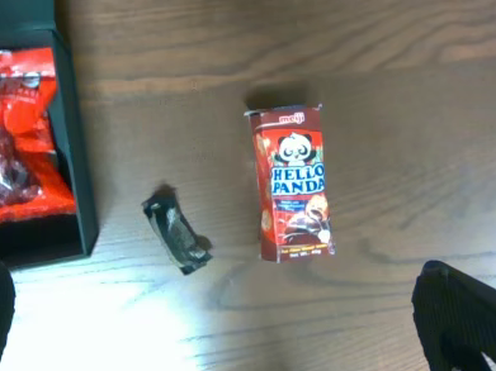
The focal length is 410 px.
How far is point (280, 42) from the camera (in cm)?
42.8
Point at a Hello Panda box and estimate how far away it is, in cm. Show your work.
Position in the image: (287, 134)
Endpoints: (282, 108), (299, 257)
Size in the image = sqrt((299 - 282)**2 + (257 - 108)**2) = 150 px
True size ~ 13.9 cm
Depth = focal length * true size / size in the image = 410 * 13.9 / 150 = 38.0 cm
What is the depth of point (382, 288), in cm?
44.9
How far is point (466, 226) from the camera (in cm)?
46.8
